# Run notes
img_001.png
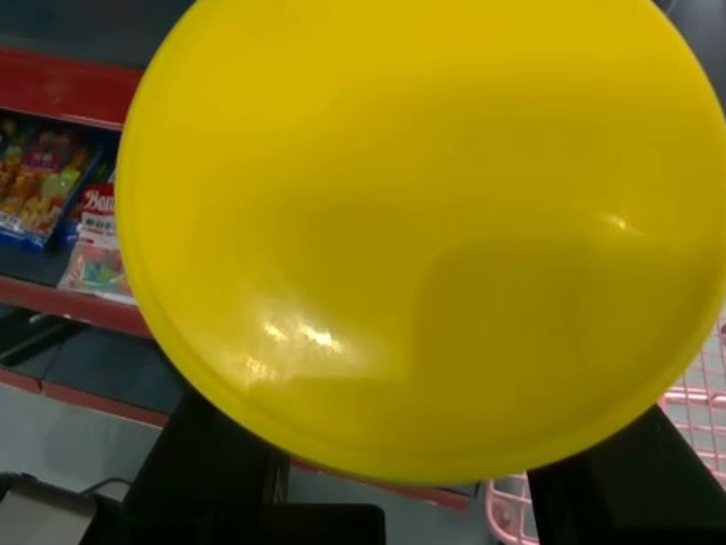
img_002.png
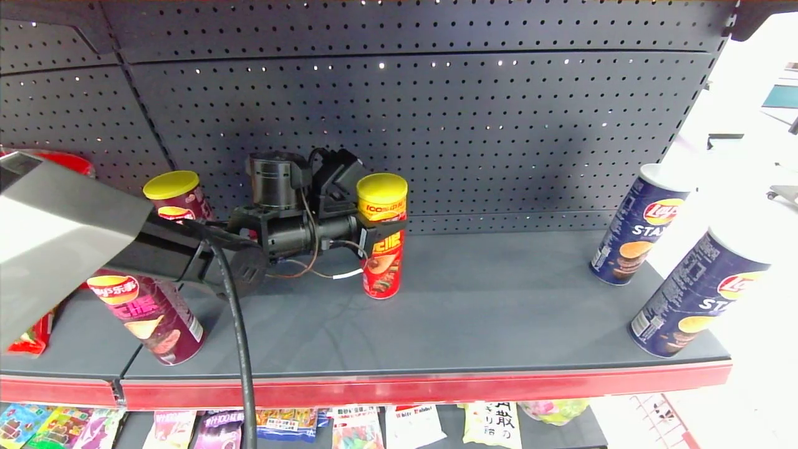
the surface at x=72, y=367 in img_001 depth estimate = 1138 millimeters.
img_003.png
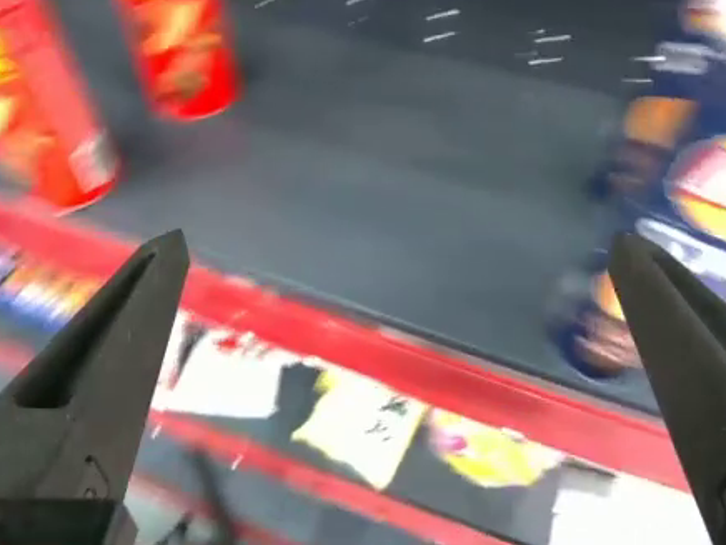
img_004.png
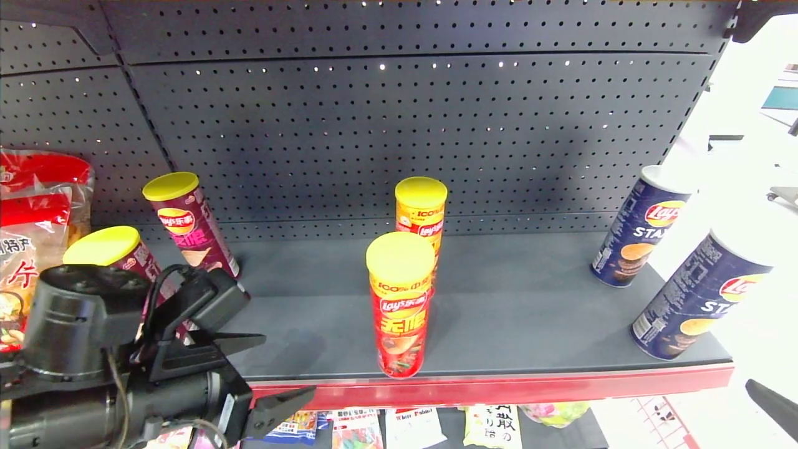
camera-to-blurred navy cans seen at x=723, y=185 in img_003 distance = 190 millimeters.
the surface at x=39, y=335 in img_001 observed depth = 1148 millimeters.
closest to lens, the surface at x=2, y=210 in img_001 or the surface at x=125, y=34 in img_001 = The surface at x=125, y=34 in img_001.
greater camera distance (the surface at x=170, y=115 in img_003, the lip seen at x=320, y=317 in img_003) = The surface at x=170, y=115 in img_003.
